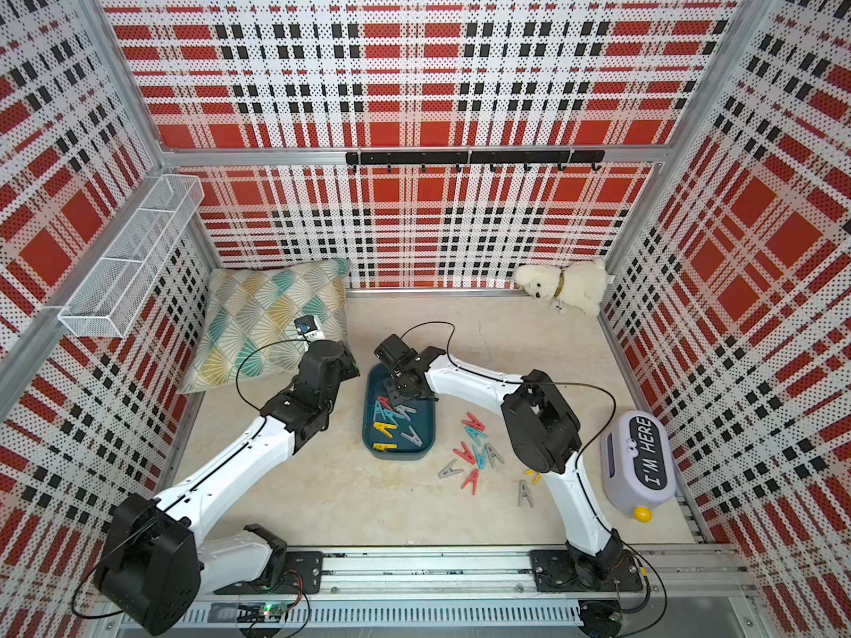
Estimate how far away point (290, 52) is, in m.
0.772
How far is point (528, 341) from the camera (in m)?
1.139
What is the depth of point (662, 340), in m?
0.984
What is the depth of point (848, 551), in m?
0.586
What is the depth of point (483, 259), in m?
1.228
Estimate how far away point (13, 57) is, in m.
0.583
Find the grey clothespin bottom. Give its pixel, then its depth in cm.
(523, 490), 84.8 cm
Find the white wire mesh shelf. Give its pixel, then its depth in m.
(111, 296), 0.705 m
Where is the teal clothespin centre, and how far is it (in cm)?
(475, 435), 93.0 cm
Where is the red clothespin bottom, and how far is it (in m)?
(474, 477), 0.864 m
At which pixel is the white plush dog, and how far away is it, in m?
(582, 287), 1.159 m
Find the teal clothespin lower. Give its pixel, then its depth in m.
(481, 460), 0.897 m
